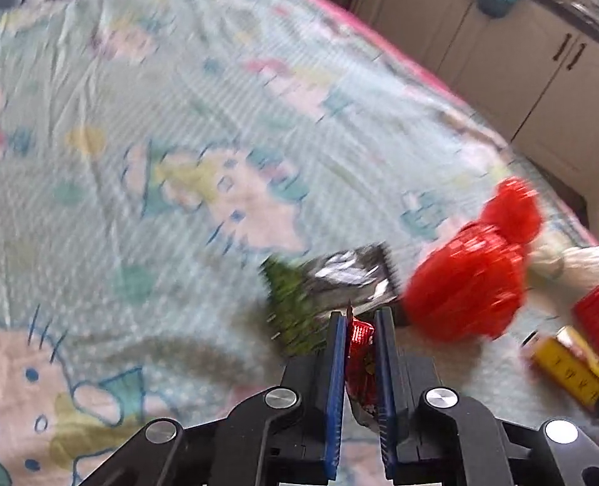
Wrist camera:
- Depth estimate for the spot at (576, 42), please.
A) 49.3 cm
B) 383.6 cm
C) 97.7 cm
D) 193.6 cm
- C)
- Guess how far the spot at (47, 259) is from the lens.
A) 37.9 cm
B) 8.2 cm
C) 17.7 cm
- C)
- Could you check if the spot at (396, 14) is closer to the camera than 300 cm?
A) No
B) Yes
- B)
